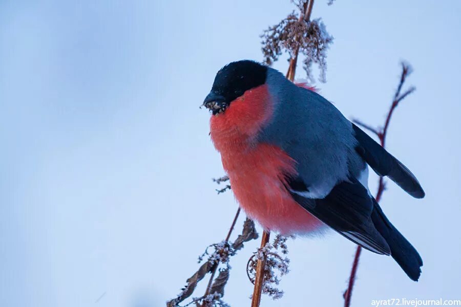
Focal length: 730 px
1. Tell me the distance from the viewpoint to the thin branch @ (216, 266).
35.4 cm
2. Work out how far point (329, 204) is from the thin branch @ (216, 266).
8.3 cm
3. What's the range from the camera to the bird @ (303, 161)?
39.7 cm
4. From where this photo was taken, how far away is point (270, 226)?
40.4 cm
